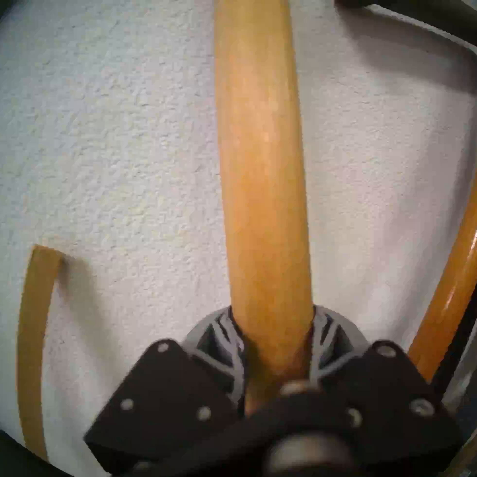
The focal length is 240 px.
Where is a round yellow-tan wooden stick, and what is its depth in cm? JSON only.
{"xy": [260, 138], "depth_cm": 8.3}
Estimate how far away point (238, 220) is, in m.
0.088
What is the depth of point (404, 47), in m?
0.168
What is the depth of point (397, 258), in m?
0.240
